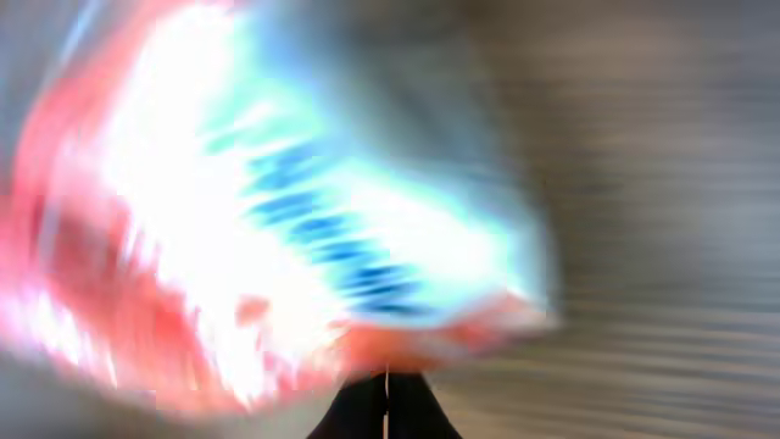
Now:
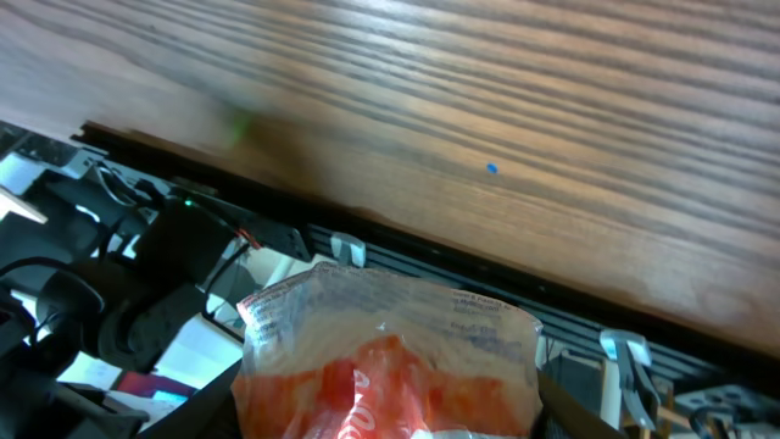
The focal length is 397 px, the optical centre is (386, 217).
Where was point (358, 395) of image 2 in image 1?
moved
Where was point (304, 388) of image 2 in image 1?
moved
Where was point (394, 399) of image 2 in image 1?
moved
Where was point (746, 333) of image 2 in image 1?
out of view
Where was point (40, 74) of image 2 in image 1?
out of view
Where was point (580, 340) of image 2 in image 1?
out of view
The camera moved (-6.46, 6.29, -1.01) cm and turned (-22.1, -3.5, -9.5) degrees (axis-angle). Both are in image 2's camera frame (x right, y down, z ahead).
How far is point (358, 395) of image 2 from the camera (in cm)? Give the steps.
Match in image 1: it moved, so can't triangulate
Estimated depth ≈ 6.8 cm
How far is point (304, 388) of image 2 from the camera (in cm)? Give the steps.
Match in image 1: it moved, so can't triangulate
Estimated depth ≈ 6.9 cm
